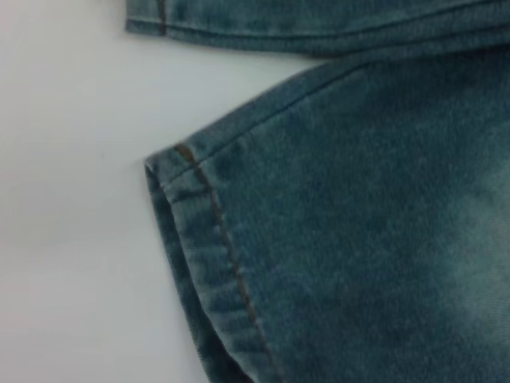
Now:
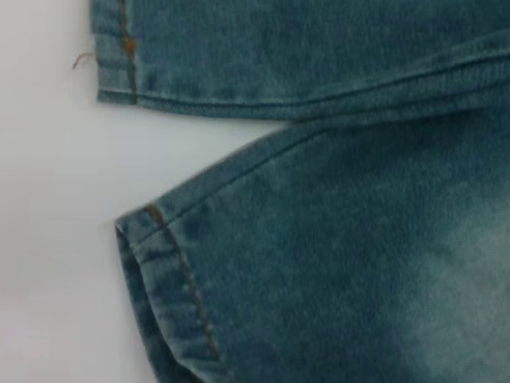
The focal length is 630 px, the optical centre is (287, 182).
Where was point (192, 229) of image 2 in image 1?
[224, 169]
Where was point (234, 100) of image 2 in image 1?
[267, 31]
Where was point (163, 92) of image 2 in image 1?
[193, 23]
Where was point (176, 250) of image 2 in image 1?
[208, 190]
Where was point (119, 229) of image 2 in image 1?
[149, 168]
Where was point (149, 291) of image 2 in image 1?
[181, 232]
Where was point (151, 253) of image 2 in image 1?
[182, 193]
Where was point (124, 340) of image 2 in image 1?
[154, 281]
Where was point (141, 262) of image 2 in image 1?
[172, 201]
